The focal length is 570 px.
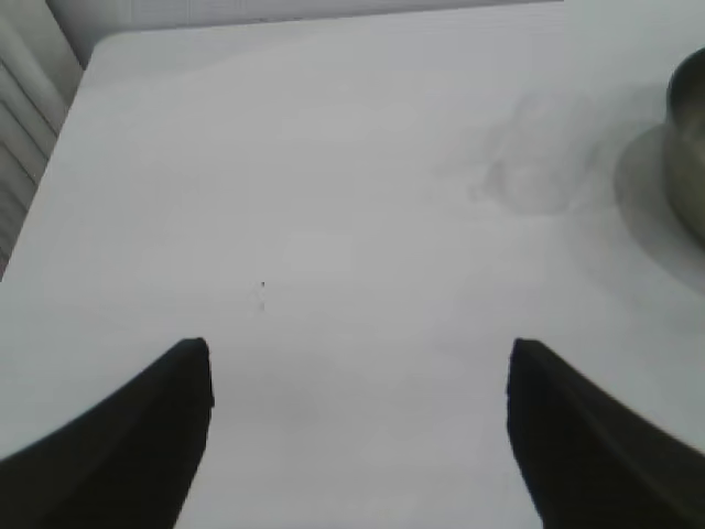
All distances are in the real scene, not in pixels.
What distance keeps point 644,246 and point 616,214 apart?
0.113 feet

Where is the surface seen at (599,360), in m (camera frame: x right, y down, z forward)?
(0.158, 0.073, 0.377)

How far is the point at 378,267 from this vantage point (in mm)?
427

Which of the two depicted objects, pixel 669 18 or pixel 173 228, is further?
pixel 669 18

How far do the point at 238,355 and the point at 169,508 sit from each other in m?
0.29

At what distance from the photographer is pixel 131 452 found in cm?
8.5

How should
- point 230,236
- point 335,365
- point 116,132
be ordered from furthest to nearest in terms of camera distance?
1. point 116,132
2. point 230,236
3. point 335,365

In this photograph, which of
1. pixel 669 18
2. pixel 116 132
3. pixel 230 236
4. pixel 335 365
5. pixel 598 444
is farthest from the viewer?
pixel 669 18

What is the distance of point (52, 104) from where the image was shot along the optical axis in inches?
23.59

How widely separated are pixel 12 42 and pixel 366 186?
373 millimetres

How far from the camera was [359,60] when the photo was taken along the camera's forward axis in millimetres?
583

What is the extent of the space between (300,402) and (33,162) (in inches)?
16.25

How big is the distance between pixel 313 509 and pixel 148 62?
0.47 meters

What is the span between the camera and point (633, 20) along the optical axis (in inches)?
24.05

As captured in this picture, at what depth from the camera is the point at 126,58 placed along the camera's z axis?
0.59m

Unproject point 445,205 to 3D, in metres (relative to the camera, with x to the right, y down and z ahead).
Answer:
(0.070, -0.036, 0.461)

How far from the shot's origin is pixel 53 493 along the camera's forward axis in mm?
67

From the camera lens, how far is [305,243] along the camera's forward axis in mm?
442

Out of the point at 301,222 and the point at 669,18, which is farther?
the point at 669,18

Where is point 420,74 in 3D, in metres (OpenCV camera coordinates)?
(0.060, -0.174, 0.565)

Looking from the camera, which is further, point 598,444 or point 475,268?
point 475,268

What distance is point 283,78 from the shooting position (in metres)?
0.57

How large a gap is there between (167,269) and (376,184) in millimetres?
179
